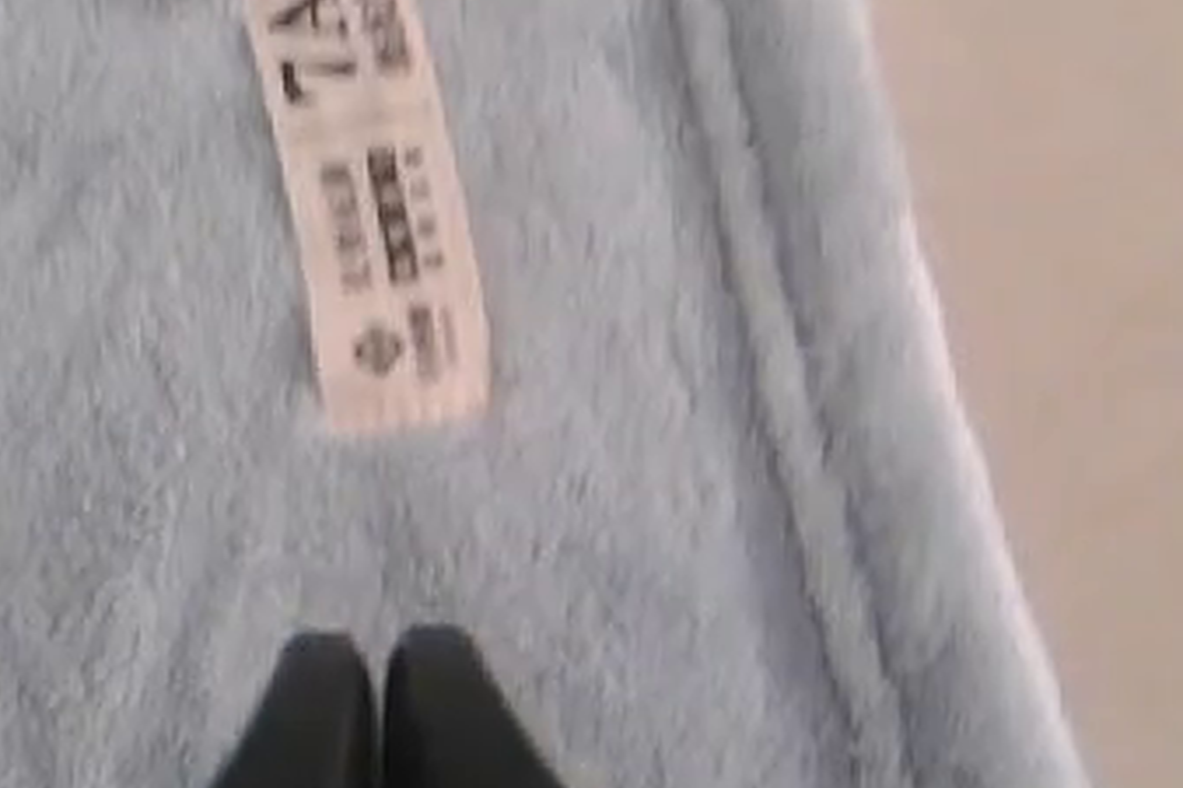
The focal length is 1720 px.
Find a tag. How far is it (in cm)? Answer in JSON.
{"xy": [400, 334], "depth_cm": 20.0}
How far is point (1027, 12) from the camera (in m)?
0.208
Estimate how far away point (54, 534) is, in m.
0.197
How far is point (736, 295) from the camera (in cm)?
20.0
